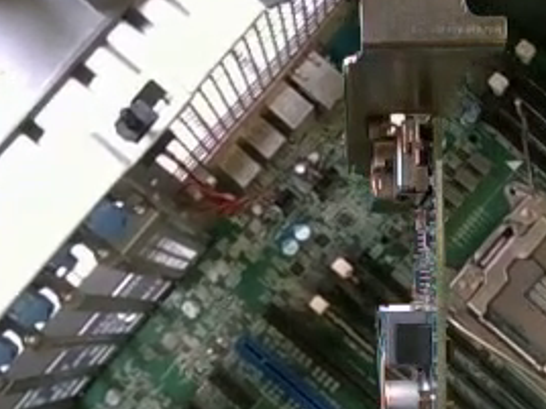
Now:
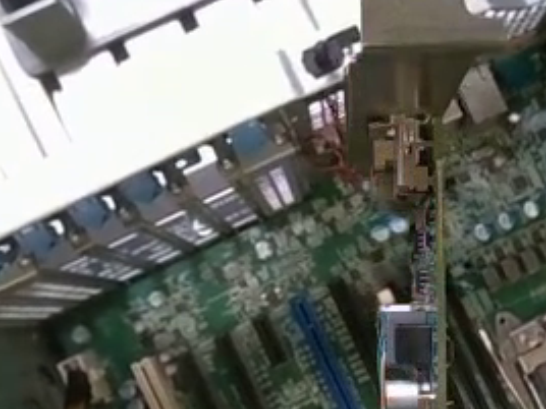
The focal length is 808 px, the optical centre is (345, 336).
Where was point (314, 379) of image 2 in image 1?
[290, 407]
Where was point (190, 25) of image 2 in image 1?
[36, 133]
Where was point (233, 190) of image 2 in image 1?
[131, 271]
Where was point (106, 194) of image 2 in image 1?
[3, 330]
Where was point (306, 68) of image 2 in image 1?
[123, 137]
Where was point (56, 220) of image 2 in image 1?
out of view
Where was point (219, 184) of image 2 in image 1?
[112, 273]
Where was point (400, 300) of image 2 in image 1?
[334, 300]
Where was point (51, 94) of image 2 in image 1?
out of view
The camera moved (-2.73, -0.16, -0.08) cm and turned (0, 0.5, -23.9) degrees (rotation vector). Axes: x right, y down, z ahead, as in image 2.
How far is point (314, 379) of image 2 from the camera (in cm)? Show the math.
Match in image 1: (290, 407)
Lens distortion: small
Without the rotation = (290, 407) rotated by (0, -0.5, 23.9) degrees = (259, 377)
Shift in x = 259 − 314 = -55 px
Pixels from centre = 259 − 345 = -86 px
Depth = (focal length × move right − pixels from centre × move ahead) ÷ shift = (808 × (-2.73) − (-86) × (-0.08)) ÷ (-55) = (-2205.84 − 6.88) ÷ (-55) = -2212.72 ÷ (-55) = 40.2 cm
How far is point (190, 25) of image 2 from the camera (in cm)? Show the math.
Match in image 1: (36, 133)
Lens distortion: small
Without the rotation = (36, 133) rotated by (0, -0.5, 23.9) degrees = (137, 23)
Shift in x = 137 − 190 = -53 px
Pixels from centre = 137 − 345 = -208 px
Depth = (focal length × move right − pixels from centre × move ahead) ÷ shift = (808 × (-2.73) − (-208) × (-0.08)) ÷ (-53) = (-2205.84 − 16.64) ÷ (-53) = -2222.48 ÷ (-53) = 41.9 cm
